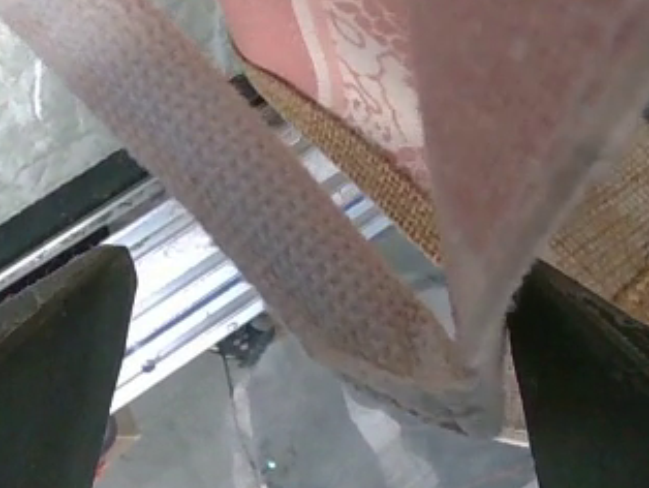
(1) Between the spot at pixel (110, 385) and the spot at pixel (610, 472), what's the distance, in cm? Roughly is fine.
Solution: 8 cm
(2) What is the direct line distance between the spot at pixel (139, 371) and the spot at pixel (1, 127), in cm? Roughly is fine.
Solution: 15 cm
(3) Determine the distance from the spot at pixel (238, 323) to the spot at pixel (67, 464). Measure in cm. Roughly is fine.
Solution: 29 cm
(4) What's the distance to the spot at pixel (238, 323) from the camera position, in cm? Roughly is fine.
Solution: 41 cm
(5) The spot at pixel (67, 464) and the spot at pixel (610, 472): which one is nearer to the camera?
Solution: The spot at pixel (610, 472)
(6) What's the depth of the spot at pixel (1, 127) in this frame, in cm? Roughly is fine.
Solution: 29 cm
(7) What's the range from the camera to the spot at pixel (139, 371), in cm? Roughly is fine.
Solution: 39 cm
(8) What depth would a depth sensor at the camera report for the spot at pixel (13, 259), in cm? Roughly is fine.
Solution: 33 cm
